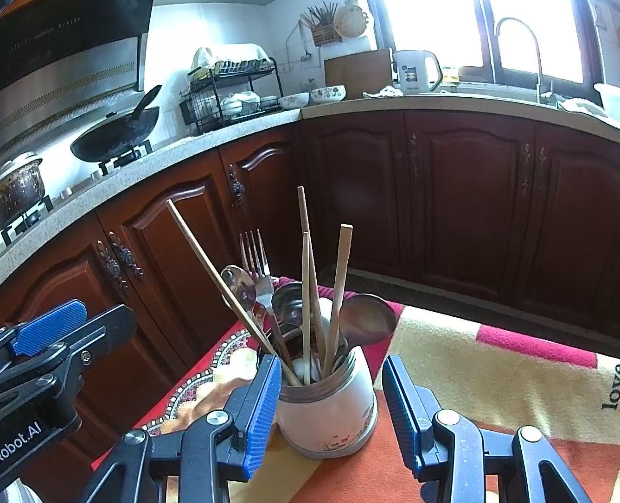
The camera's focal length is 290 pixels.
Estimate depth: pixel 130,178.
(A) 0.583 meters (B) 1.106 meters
A
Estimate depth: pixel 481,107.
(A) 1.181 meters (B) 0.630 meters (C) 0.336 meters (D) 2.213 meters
B
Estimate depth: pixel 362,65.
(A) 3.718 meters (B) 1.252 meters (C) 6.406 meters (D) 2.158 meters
B
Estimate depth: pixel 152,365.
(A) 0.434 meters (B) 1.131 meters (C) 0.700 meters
C
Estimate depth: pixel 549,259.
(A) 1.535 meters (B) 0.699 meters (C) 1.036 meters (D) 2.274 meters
B
